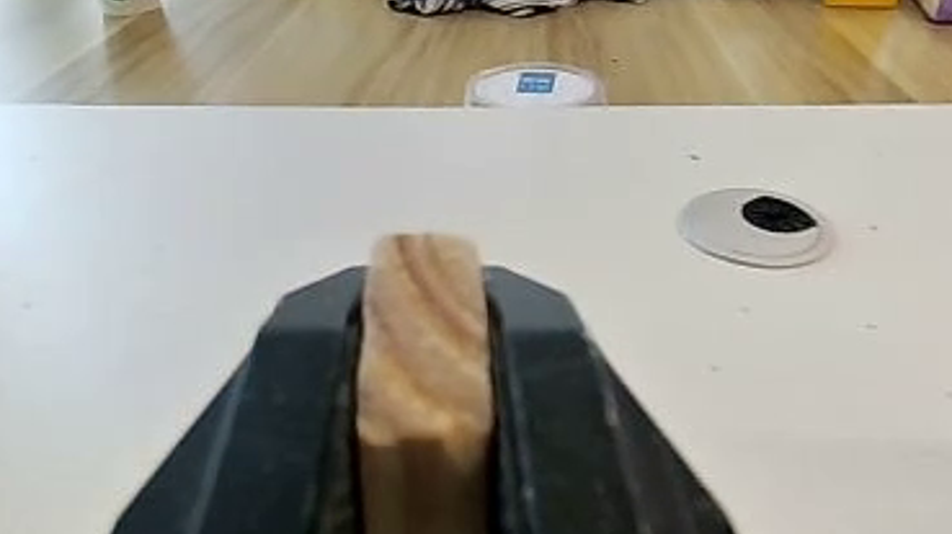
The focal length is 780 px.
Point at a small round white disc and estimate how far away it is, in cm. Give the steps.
Pixel: (757, 228)
Edge pixels: (679, 228), (829, 228)
Size in pixels = 829 - 679 = 150 px
Actual size ≈ 5.2 cm
Distance from the camera = focal length * actual size / size in pixels = 780 * 5.2 / 150 = 27.0 cm
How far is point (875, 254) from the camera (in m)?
0.27
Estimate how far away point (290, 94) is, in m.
0.46
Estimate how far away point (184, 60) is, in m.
0.51
